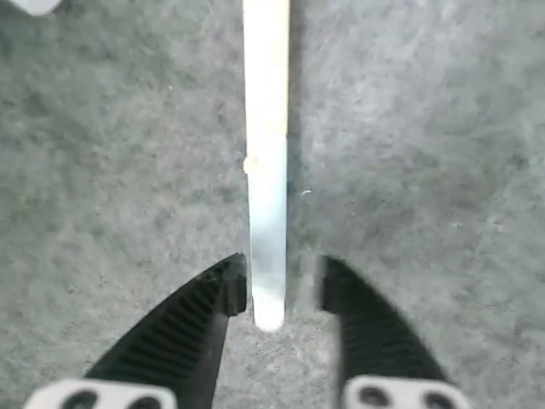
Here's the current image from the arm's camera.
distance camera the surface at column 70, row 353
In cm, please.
Approximately 15.8 cm.
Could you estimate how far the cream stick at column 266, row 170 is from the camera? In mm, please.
Roughly 121 mm from the viewpoint.
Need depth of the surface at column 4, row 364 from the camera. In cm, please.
Its depth is about 16.0 cm.
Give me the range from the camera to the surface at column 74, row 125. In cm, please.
Approximately 12.6 cm.
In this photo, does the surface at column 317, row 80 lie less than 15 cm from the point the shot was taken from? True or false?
True.
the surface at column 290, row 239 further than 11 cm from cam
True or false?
True.
